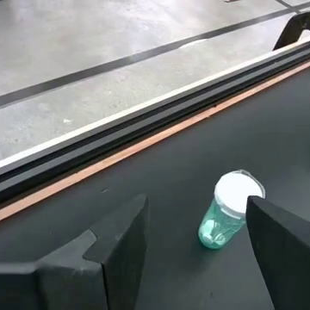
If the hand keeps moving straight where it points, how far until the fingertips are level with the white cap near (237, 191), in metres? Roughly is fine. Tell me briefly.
To be level with the white cap near (237, 191), the gripper must still advance 0.05m.
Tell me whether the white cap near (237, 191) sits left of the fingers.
No.
